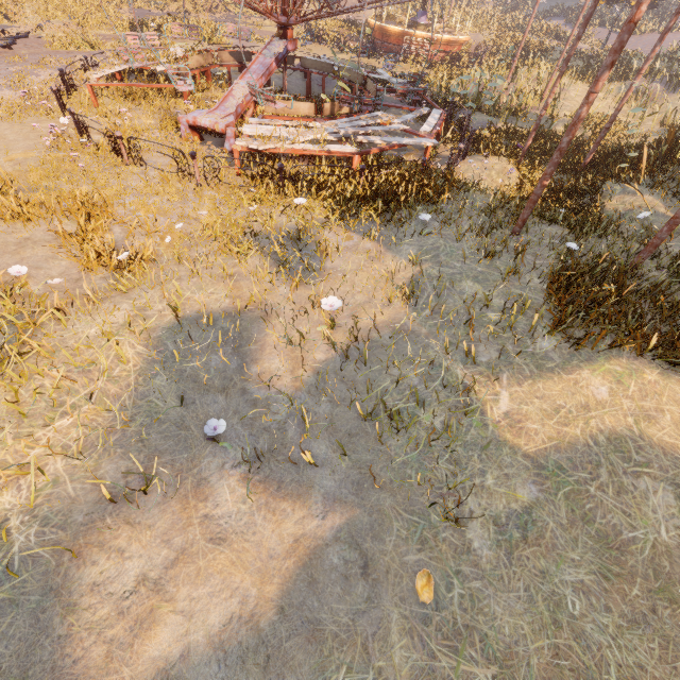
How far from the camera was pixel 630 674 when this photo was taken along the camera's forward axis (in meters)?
2.69

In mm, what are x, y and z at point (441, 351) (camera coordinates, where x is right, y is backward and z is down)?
(1491, -4996, 164)

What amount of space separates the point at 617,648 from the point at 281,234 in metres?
7.13

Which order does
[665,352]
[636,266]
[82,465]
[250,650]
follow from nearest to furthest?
[250,650] < [82,465] < [665,352] < [636,266]

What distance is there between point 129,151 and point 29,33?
17.5m

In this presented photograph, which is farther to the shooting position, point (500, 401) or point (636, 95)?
point (636, 95)

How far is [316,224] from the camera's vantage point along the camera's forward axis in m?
6.99

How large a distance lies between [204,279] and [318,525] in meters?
4.23

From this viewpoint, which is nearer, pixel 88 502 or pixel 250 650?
pixel 250 650

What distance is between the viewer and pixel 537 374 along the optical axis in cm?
470

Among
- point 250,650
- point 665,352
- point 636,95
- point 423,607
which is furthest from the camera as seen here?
point 636,95

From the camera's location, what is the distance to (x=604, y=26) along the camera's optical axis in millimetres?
36062

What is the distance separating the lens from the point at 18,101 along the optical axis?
33.2ft

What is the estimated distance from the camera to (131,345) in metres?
4.62

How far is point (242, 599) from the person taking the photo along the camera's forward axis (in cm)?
296

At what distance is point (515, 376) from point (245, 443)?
366 centimetres

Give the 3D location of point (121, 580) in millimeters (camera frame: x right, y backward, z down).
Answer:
(-1906, -2969, 2101)

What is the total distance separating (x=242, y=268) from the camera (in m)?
5.55

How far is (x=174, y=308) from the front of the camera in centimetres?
511

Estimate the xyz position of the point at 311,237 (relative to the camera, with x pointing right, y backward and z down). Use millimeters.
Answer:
(-558, -6742, -2033)

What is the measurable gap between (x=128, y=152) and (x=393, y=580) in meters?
10.7

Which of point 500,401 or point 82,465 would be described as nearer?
point 82,465

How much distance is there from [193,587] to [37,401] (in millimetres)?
2792
